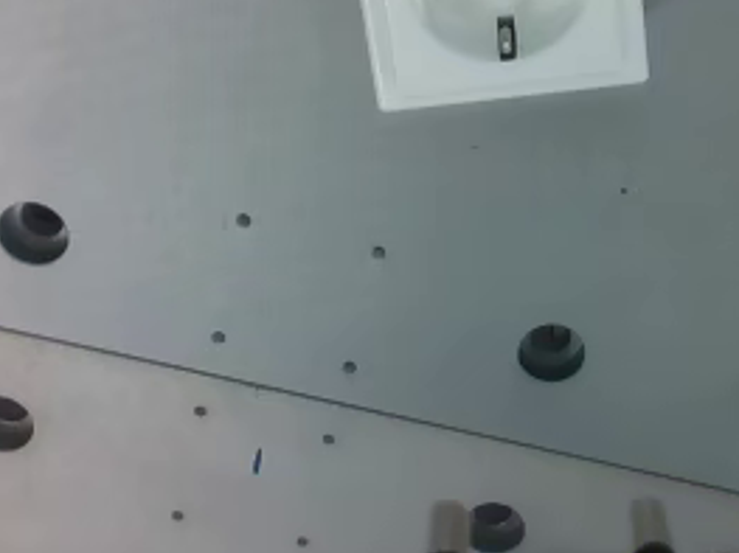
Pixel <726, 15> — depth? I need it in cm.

Close to 41.3 cm.

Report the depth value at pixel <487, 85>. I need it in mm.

About 373 mm from the camera.

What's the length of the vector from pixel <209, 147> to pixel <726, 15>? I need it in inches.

Somewhere around 5.3 in.

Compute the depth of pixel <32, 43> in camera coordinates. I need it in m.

0.430 m.

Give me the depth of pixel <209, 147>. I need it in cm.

Maybe 43.9 cm.

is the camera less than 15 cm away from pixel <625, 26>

no

